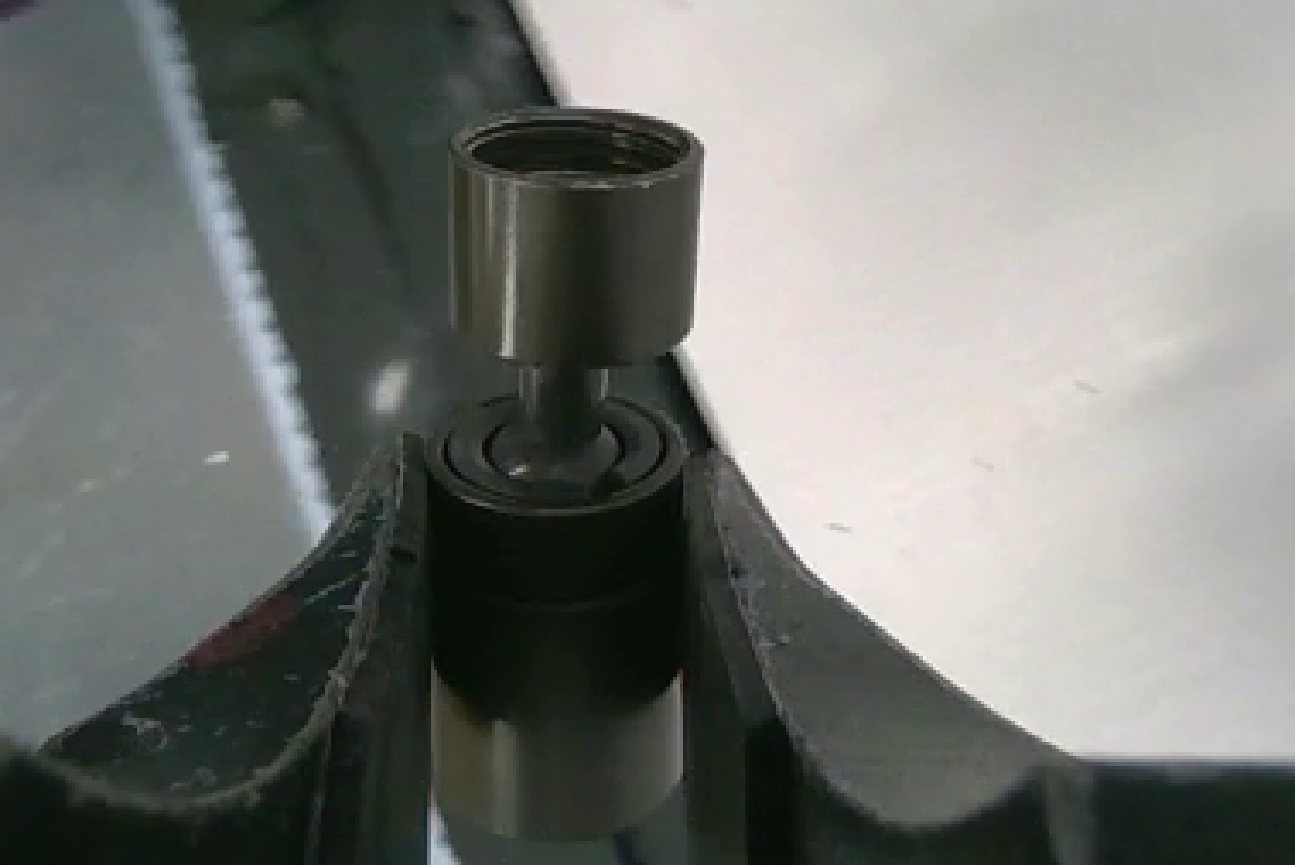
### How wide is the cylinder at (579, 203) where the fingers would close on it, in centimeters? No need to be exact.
Approximately 2 cm.

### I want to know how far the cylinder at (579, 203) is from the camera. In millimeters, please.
Roughly 116 mm.

